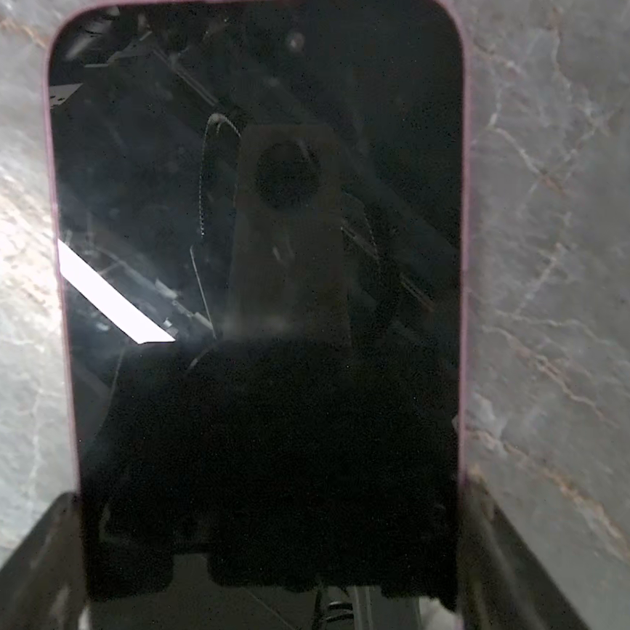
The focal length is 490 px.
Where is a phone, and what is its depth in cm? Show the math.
Location: (308, 324)
Opposite edges: (67, 349), (460, 338)
Size in the image = √((460 - 67)² + (349 - 338)²) = 393 px
Actual size ≈ 7.2 cm
Depth = focal length × actual size / size in the image = 490 × 7.2 / 393 = 9.0 cm
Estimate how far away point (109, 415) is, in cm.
9.1
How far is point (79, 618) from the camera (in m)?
0.083
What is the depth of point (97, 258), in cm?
8.8
